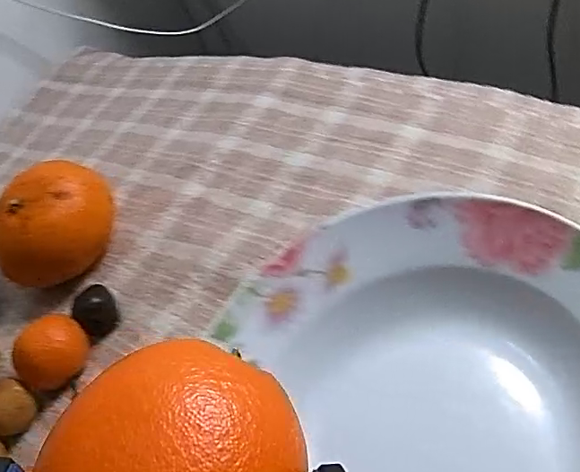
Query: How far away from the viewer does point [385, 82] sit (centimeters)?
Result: about 32.5 cm
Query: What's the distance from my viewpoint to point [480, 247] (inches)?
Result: about 8.0 in
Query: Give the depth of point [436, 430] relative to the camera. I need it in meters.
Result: about 0.181 m
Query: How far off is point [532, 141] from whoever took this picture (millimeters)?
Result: about 265 mm
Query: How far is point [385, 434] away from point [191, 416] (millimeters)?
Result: about 104 mm
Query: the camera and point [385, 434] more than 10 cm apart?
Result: yes
